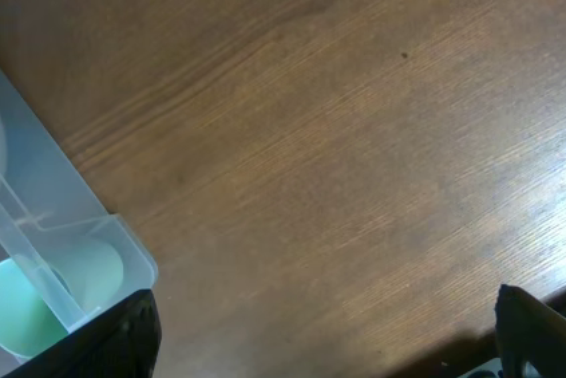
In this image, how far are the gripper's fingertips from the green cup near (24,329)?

approx. 353 mm

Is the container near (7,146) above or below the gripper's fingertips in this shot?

above

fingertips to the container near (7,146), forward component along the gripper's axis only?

approx. 295 mm

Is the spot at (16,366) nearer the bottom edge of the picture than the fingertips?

yes

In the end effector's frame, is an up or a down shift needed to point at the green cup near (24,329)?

down

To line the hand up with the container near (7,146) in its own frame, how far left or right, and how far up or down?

292 mm to the left, 90 mm down

